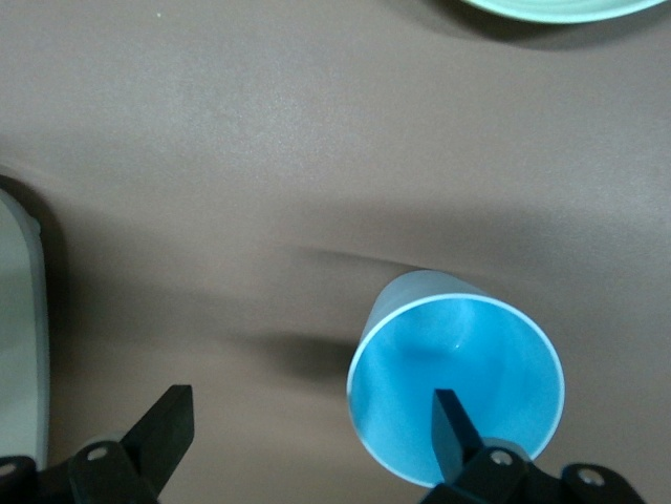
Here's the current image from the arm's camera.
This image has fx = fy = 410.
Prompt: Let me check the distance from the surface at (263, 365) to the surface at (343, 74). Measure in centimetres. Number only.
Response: 16.6

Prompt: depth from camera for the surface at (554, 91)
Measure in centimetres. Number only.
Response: 19.9

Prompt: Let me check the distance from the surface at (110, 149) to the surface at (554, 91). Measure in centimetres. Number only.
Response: 23.3

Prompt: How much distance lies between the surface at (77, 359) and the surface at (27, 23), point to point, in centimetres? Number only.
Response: 18.7

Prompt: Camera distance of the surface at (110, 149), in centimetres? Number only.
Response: 22.0

